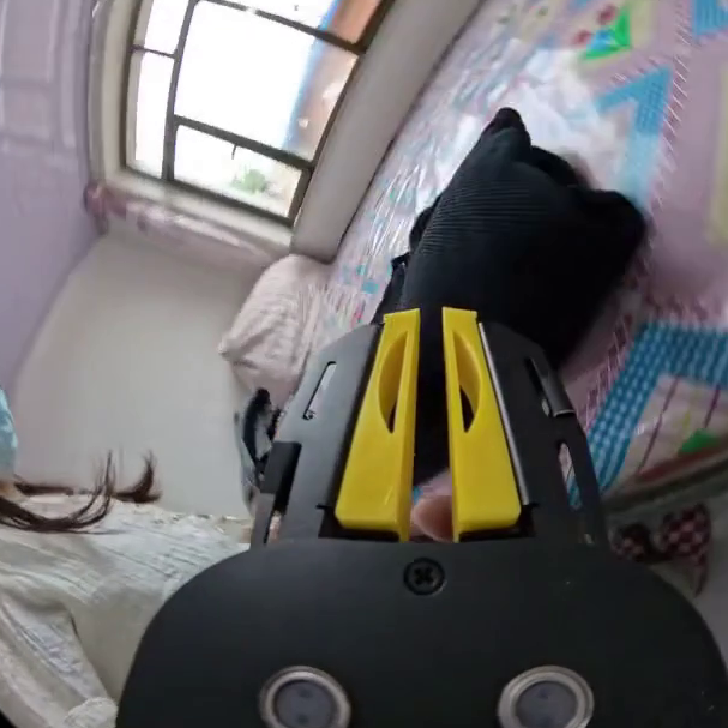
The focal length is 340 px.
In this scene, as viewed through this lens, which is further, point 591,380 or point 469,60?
point 469,60

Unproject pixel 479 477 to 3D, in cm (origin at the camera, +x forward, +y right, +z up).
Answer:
(6.7, 2.3, -2.4)

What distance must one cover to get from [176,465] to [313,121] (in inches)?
91.32

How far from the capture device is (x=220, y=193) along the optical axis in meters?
2.271

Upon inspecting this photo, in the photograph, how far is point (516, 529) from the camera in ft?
0.197

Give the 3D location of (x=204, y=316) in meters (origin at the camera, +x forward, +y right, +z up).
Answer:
(2.455, -1.211, 0.329)

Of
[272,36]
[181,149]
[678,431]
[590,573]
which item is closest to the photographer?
[590,573]

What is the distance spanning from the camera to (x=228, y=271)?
2554 millimetres

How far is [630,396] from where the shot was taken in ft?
0.559

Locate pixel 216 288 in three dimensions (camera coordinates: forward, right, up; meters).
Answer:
(2.545, -1.171, 0.555)

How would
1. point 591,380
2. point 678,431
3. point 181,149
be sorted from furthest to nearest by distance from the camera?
1. point 181,149
2. point 591,380
3. point 678,431

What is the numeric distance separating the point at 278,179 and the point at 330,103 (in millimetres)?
661

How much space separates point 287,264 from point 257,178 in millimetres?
658

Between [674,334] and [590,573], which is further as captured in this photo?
[674,334]

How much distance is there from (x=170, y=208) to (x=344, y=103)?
4.927ft

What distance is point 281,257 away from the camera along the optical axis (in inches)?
95.03

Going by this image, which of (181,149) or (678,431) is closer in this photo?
(678,431)

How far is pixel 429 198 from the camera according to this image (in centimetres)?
70.0

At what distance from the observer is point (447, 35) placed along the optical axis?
1.109 metres

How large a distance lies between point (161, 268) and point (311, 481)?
2.975m

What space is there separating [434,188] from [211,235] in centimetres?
206.9

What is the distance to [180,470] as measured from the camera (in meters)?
2.084

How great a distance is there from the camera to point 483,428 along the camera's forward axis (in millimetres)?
75
